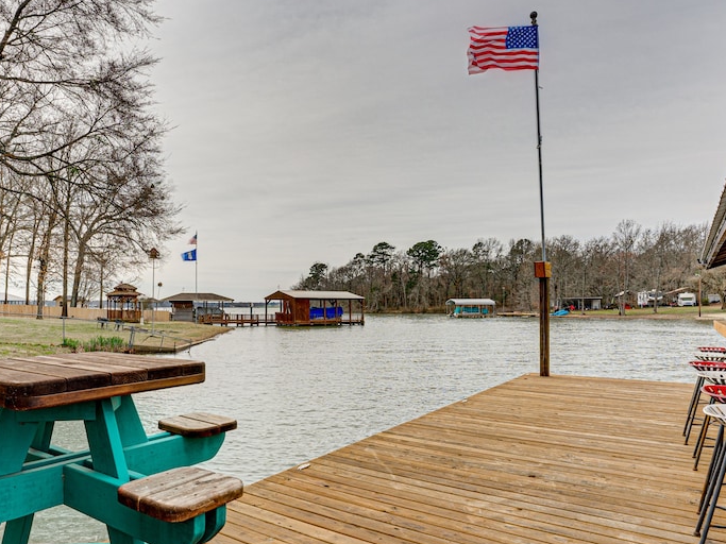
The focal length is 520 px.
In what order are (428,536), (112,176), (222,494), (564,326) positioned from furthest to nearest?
(564,326), (112,176), (428,536), (222,494)

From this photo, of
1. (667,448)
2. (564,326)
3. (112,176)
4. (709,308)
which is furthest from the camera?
(709,308)

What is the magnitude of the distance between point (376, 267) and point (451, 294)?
9.02m

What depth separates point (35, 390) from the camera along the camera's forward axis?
1.20m

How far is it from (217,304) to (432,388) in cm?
3673

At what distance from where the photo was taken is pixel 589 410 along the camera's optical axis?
595cm

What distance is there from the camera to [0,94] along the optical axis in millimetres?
9629

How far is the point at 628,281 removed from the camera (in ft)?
187

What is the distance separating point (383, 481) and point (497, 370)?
9.83m

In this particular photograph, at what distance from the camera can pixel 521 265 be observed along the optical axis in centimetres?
5672

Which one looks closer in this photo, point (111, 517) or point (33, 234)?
point (111, 517)

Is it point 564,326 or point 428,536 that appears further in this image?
point 564,326

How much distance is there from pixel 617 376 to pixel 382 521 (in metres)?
9.03

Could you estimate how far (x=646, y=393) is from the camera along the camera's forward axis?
7094 mm

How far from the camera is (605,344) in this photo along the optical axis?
20.1m

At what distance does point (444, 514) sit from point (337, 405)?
548 cm

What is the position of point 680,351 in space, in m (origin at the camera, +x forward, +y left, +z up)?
(17.52, -9.56, -2.54)

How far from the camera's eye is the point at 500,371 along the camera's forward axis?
12.5 m

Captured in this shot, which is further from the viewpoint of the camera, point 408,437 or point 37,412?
point 408,437

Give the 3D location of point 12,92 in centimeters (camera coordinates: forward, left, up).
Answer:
(1039, 761, 388)

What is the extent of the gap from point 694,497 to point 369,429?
12.2ft

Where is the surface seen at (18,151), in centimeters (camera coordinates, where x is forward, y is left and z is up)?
(947, 685, 240)

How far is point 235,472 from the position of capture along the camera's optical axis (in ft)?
15.1
